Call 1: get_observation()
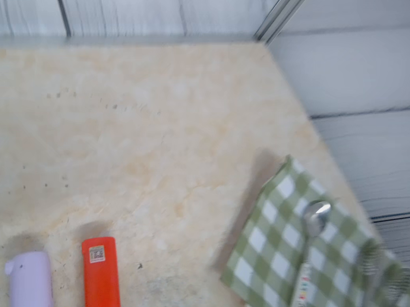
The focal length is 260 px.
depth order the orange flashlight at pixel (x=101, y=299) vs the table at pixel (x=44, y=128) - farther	The table.
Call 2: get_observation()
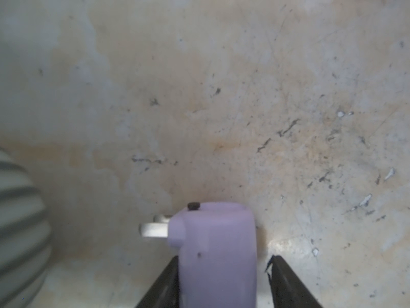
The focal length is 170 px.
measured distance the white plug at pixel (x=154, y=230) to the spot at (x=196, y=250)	0.034 metres.
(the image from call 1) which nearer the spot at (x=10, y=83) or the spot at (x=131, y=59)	The spot at (x=10, y=83).
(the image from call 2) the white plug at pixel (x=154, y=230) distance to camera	0.095 metres.
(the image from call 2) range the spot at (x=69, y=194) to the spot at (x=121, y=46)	0.077 metres.
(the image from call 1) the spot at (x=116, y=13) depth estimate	0.403 metres.
